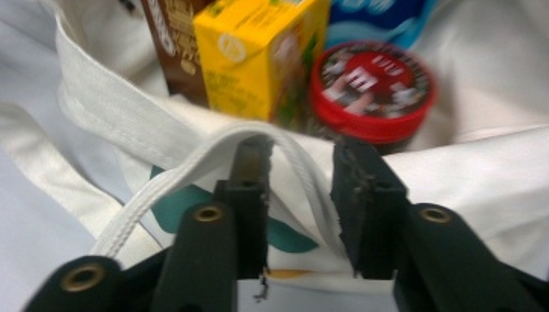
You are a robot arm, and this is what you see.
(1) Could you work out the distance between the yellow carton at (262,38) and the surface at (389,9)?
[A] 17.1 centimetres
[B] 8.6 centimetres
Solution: B
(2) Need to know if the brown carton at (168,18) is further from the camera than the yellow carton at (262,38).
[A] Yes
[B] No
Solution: A
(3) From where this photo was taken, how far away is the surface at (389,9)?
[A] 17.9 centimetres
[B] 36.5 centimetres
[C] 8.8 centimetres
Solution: A
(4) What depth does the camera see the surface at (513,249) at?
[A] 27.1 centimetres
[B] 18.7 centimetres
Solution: B
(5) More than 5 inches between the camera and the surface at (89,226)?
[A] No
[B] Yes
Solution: B
